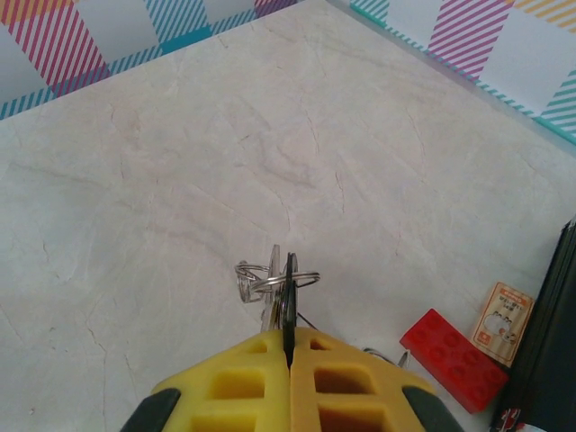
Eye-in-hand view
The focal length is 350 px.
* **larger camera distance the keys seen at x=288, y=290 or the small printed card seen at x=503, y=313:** small printed card
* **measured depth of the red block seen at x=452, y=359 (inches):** 9.5
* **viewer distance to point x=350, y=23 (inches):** 20.6
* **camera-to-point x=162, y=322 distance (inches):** 11.4
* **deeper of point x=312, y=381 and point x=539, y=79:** point x=539, y=79
